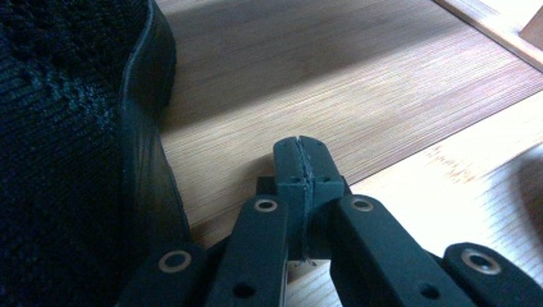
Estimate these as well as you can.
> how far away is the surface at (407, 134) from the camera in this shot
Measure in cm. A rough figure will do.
around 12 cm
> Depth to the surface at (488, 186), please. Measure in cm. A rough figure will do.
around 11 cm
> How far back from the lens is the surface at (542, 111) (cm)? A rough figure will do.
around 13 cm
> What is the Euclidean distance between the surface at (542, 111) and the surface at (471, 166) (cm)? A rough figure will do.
around 5 cm
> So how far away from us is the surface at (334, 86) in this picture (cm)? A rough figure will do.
around 14 cm
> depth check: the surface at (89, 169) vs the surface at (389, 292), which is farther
the surface at (89, 169)
